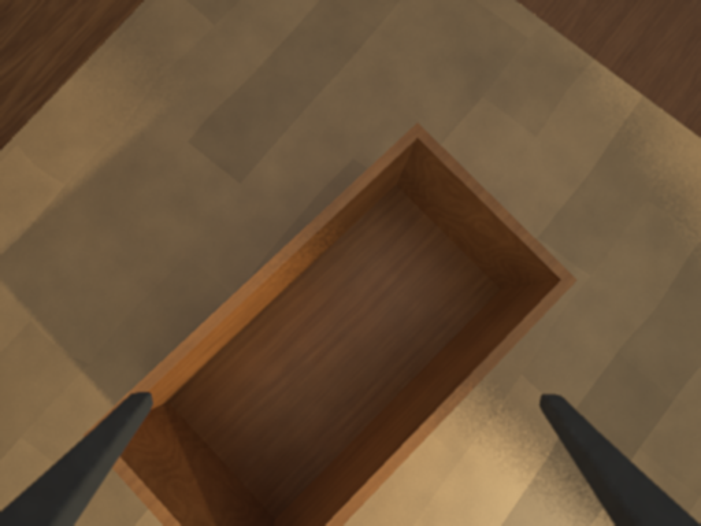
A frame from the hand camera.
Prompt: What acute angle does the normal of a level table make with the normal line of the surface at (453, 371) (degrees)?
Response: 90

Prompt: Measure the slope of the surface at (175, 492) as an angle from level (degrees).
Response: 90

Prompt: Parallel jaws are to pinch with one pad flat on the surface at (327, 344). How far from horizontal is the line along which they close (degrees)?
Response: 90

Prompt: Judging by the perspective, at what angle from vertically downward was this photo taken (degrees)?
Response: 7

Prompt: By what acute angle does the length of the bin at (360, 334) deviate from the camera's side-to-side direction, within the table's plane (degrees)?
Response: 44

